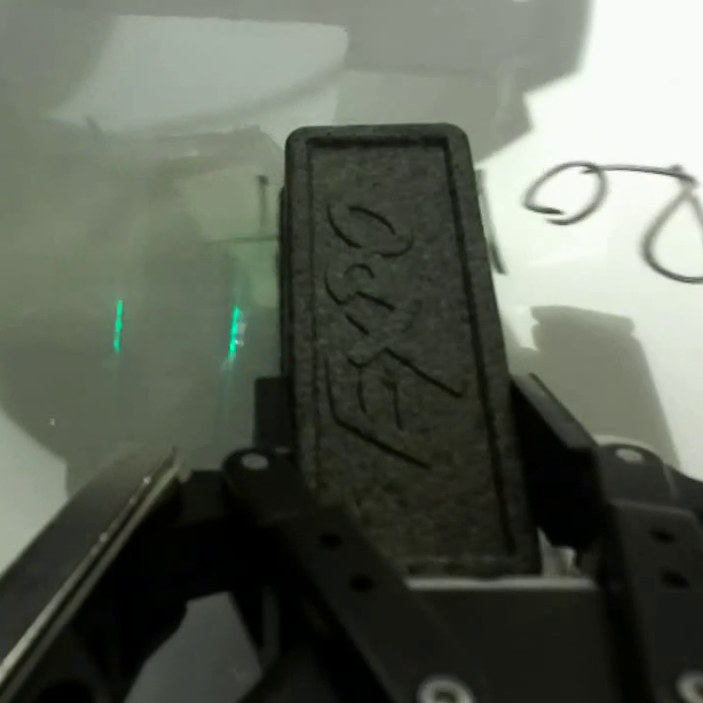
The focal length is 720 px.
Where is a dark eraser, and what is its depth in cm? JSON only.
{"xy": [396, 368], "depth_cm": 15.6}
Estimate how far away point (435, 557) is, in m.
0.138
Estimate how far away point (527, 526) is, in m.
0.138
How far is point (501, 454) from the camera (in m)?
0.145
